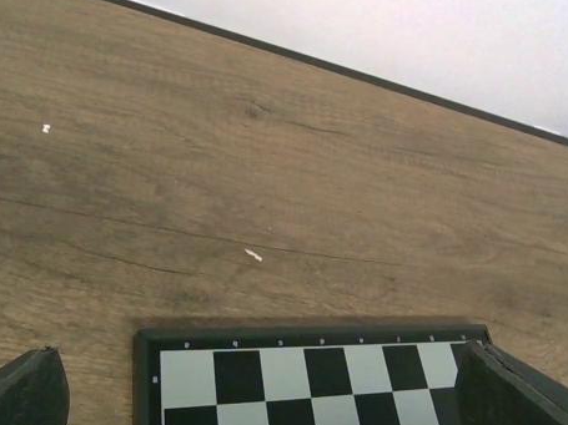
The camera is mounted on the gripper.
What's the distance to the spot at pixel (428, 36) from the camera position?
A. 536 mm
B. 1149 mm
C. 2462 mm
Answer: A.
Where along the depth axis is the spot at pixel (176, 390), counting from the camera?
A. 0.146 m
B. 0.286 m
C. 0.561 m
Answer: B.
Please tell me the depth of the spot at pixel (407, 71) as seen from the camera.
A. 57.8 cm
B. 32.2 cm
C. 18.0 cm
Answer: A.
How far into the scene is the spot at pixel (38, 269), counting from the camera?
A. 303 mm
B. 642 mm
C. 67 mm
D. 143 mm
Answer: A.
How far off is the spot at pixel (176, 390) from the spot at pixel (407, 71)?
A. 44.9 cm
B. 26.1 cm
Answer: A.
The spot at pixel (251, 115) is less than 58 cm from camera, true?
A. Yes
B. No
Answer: A.
